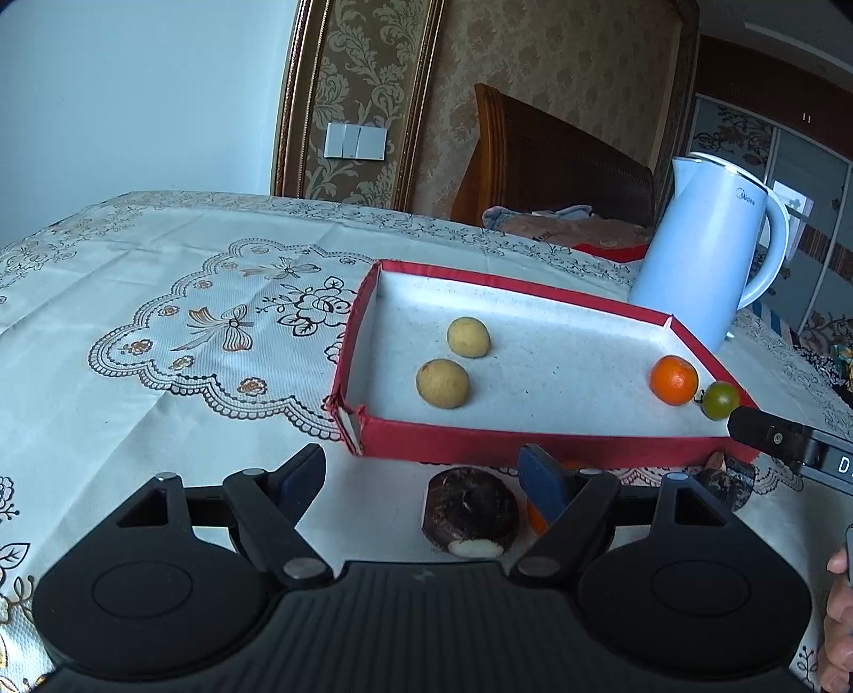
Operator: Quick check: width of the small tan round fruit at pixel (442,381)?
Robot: 1.2 in
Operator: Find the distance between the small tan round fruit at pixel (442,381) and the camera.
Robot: 8.8 in
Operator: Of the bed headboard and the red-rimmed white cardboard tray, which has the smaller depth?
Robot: the red-rimmed white cardboard tray
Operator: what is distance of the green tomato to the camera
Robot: 10.3 in
